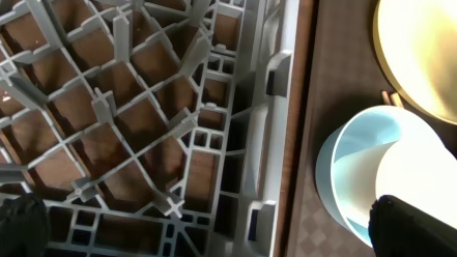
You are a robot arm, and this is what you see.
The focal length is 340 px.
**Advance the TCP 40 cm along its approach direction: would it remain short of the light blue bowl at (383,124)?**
No.

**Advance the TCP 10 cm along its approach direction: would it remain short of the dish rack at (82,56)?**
Yes.

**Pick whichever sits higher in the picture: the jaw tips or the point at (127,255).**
The jaw tips.

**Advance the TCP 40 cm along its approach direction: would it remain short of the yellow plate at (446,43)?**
No.

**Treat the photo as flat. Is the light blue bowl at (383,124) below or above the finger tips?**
Above.

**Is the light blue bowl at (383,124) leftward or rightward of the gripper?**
right

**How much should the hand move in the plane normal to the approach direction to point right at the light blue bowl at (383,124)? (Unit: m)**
right: 0.161, down: 0.085

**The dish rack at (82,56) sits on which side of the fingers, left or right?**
left

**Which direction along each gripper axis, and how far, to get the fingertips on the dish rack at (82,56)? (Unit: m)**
left: 0.104, down: 0.024, forward: 0.199

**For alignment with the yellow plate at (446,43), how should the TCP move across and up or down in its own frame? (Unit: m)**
right: 0.271, down: 0.041

